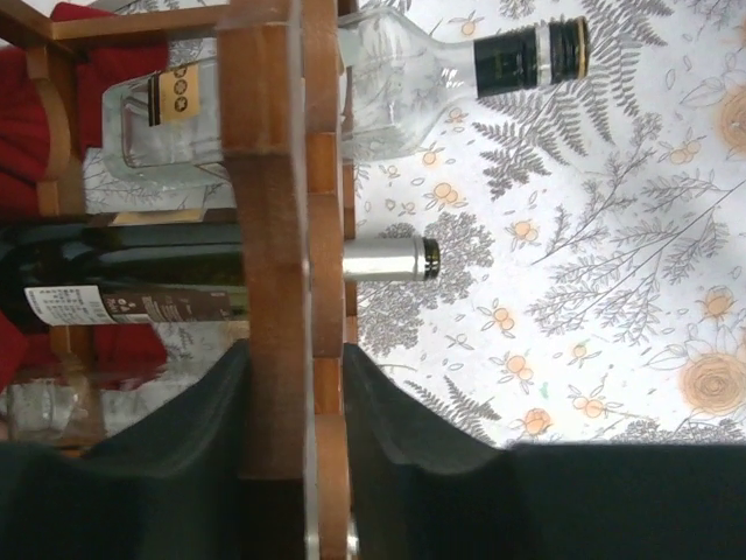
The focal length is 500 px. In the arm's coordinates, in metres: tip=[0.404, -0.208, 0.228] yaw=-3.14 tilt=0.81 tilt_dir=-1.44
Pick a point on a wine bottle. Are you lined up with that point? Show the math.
Wine bottle: at (74, 271)
Going straight down, the gripper lands at: (300, 348)
Offset right in the image ≈ -0.159 m
Offset up in the image ≈ 0.016 m
Image right, in the arm's axes = (cos(yaw), sin(yaw)) = (cos(-3.14), sin(-3.14)) = (-1.000, -0.002)
Image up, in the arm's axes = (-sin(yaw), cos(yaw)) = (0.002, -1.000)
Move = offset right * image right + offset up * image up = -0.159 * (-1.000, -0.002) + 0.016 * (0.002, -1.000) = (0.159, -0.016) m
Target = tip + move = (0.404, -0.208) + (0.159, -0.016) = (0.563, -0.224) m
Length of the move = sqrt(0.159^2 + (-0.016)^2) = 0.160 m
Lined up (within 0.02 m)? 0.160 >= 0.02, so no
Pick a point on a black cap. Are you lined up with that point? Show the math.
Black cap: at (568, 32)
Going straight down, the gripper lands at: (300, 348)
Offset right in the image ≈ 0.111 m
Offset up in the image ≈ 0.133 m
Image right, in the arm's axes = (cos(yaw), sin(yaw)) = (cos(-3.14), sin(-3.14)) = (-1.000, -0.002)
Image up, in the arm's axes = (-sin(yaw), cos(yaw)) = (0.002, -1.000)
Move = offset right * image right + offset up * image up = 0.111 * (-1.000, -0.002) + 0.133 * (0.002, -1.000) = (-0.111, -0.133) m
Target = tip + move = (0.404, -0.208) + (-0.111, -0.133) = (0.293, -0.341) m
Length of the move = sqrt((-0.111)^2 + (-0.133)^2) = 0.173 m
Lined up (within 0.02 m)? 0.173 >= 0.02, so no
